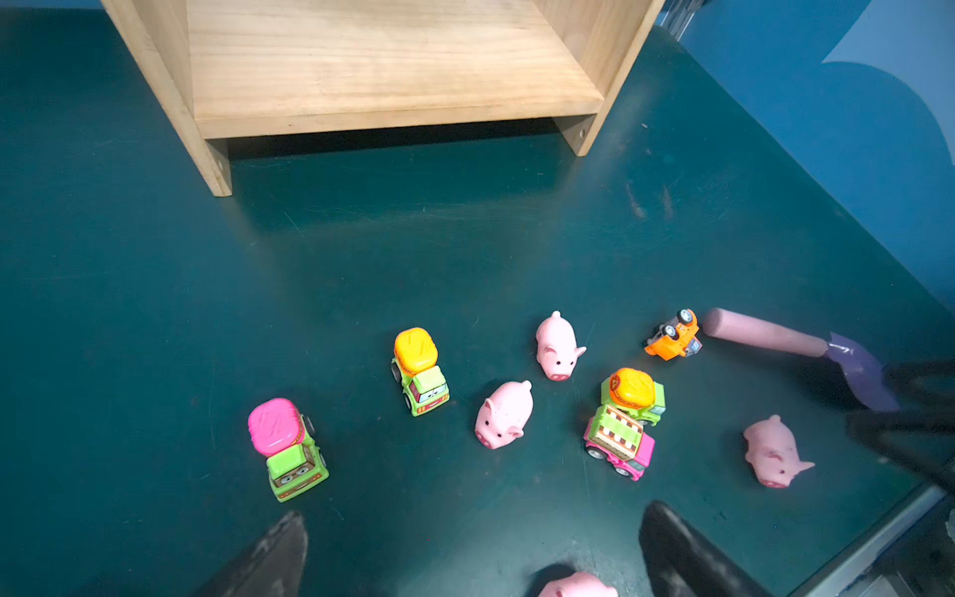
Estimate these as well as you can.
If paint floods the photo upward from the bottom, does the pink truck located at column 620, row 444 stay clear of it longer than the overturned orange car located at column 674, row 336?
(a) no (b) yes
(a)
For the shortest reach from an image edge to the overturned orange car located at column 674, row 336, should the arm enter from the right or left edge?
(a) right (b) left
(a)
